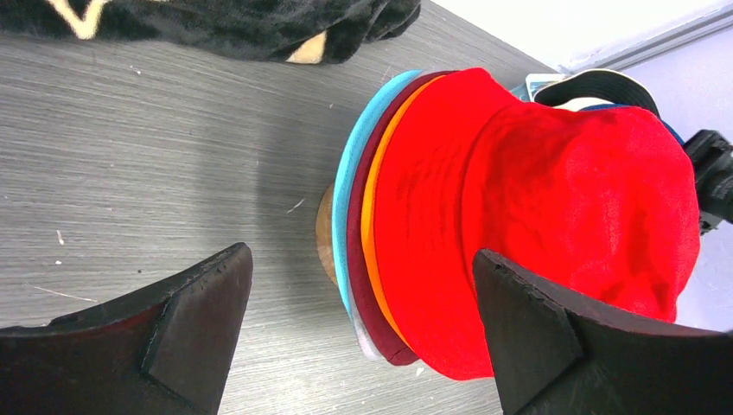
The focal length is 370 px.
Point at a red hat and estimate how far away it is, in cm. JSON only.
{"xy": [548, 185], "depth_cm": 19.8}
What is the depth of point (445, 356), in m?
0.25
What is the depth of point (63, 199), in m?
0.27
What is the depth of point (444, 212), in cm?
22.7
